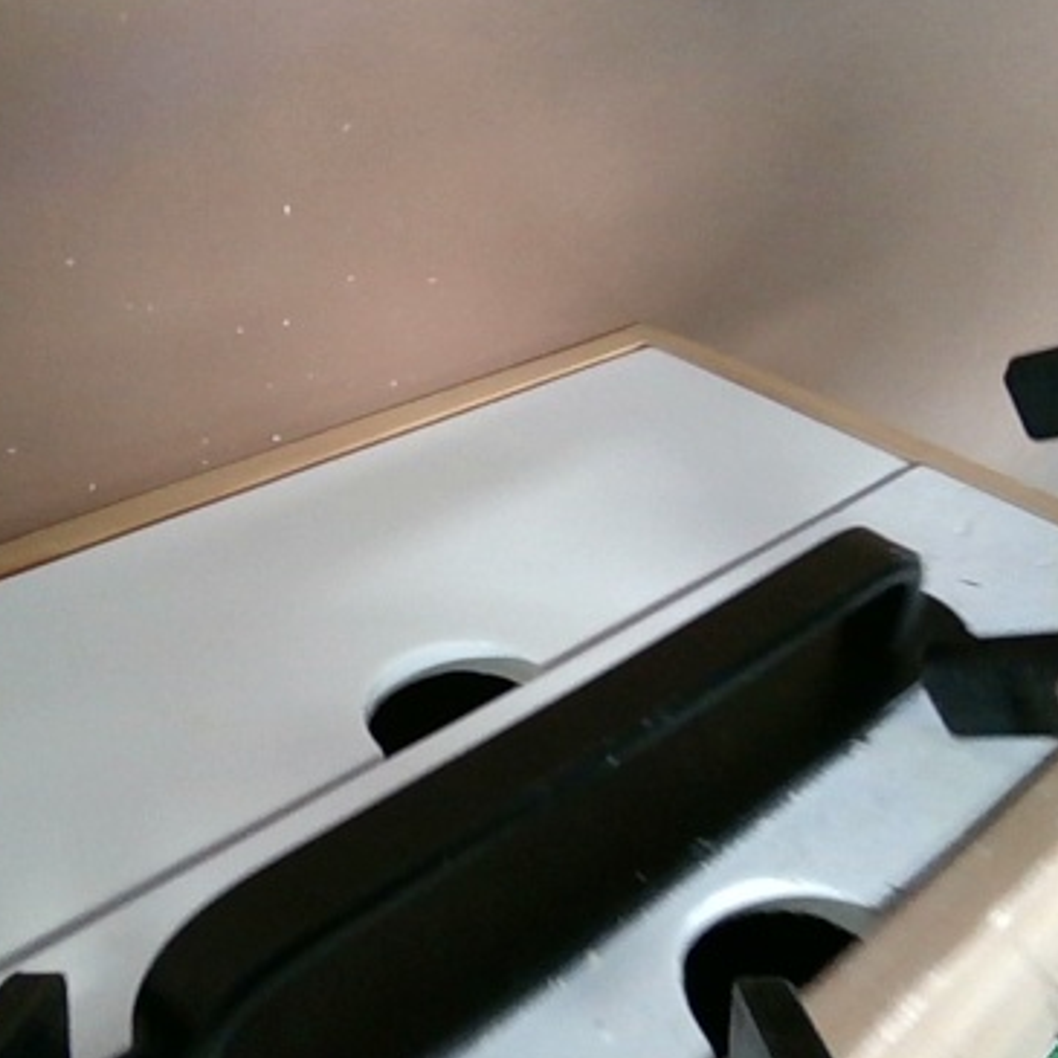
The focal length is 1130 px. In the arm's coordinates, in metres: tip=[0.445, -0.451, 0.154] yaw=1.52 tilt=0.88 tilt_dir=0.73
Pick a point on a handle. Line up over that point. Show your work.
Handle: pixel (557, 842)
Where the gripper would land: (396, 993)
Gap right in the picture: about 0.036 m
Gap up in the picture: about 0.003 m
Picture right, in the arm's axes = (cos(yaw), sin(yaw)) = (cos(1.52), sin(1.52)) = (0.051, 0.999)
Picture up, in the arm's axes = (-sin(yaw), cos(yaw)) = (-0.999, 0.051)
Move = gap right * picture right + gap up * picture up = 0.036 * (0.051, 0.999) + 0.003 * (-0.999, 0.051) = (-0.001, 0.036) m
Goal = tip + move = (0.445, -0.451) + (-0.001, 0.036) = (0.444, -0.415) m
Distance to move = sqrt((-0.001)^2 + 0.036^2) = 0.036 m
Lined up already (within 0.02 m)? 0.036 >= 0.02, so no
